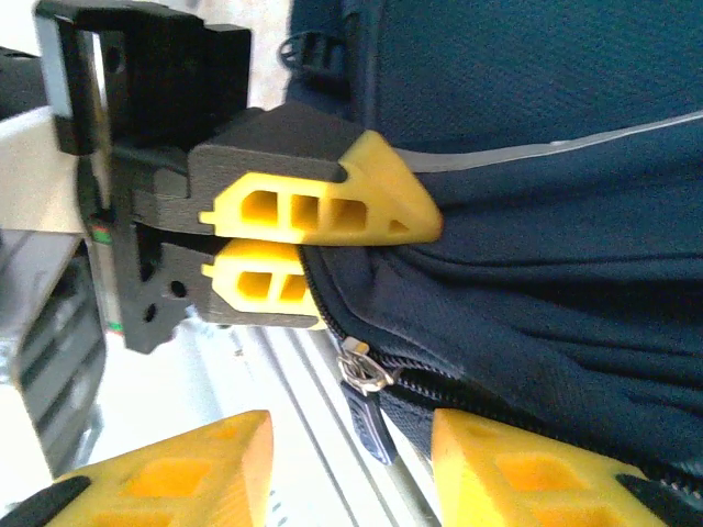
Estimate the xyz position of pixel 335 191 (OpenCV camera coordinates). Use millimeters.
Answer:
(-4, -20, 112)

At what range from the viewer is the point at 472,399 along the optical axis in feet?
0.275

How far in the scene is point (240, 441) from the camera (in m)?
0.075

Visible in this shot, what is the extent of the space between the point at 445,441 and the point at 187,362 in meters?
0.409

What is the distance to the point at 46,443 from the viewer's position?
0.081m

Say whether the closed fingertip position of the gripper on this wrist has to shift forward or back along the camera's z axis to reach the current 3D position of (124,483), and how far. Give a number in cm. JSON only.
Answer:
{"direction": "back", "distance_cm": 3.1}

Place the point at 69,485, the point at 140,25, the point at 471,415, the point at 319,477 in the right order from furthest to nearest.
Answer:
the point at 319,477
the point at 140,25
the point at 471,415
the point at 69,485

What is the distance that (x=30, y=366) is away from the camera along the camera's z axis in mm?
73

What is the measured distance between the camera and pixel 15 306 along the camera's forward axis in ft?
0.236

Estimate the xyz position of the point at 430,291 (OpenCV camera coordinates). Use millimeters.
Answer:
(18, 5, 99)

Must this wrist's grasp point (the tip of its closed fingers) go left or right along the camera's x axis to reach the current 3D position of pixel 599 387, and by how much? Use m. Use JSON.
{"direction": "right", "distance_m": 0.042}

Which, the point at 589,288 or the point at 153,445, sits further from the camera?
the point at 589,288

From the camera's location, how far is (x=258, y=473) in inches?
3.17

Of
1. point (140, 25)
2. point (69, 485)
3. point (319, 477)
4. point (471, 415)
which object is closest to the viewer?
point (69, 485)

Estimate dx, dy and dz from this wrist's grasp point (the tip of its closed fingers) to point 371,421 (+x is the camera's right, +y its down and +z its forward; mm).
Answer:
(4, 2, 11)

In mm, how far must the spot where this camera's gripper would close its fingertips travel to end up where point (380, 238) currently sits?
52

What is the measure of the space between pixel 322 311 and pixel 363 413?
0.087ft

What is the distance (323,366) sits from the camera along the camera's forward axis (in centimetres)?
31.2

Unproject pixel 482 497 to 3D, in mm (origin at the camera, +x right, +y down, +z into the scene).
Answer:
(19, 34, 63)

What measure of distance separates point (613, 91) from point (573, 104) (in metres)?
0.010

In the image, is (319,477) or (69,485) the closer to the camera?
(69,485)

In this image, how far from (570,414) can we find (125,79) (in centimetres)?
12.3

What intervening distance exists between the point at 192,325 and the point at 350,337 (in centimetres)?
38.2

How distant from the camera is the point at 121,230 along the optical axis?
0.116 meters

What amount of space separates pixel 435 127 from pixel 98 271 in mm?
114

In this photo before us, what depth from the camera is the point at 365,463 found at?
10.90 inches
